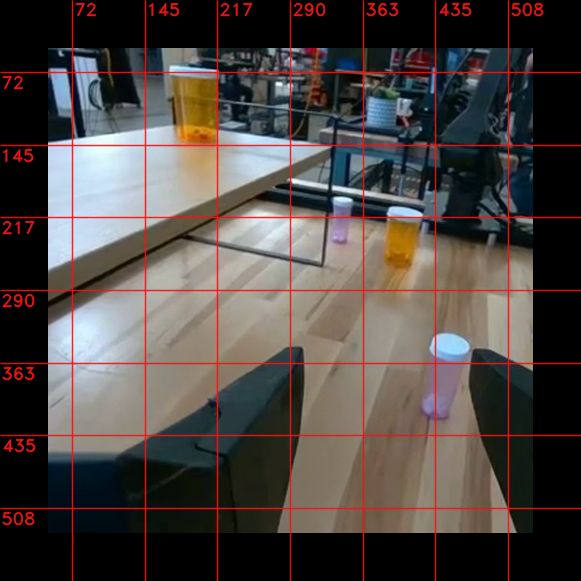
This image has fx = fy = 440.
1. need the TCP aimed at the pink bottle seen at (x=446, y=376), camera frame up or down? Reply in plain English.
To face the pink bottle seen at (x=446, y=376) head-on, the arm should shift in its camera frame down.
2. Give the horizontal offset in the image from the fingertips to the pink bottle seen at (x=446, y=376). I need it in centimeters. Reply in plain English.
The lateral move that lines the hand up with the pink bottle seen at (x=446, y=376) is 5.3cm right.
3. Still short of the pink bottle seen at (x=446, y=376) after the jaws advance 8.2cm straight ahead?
yes
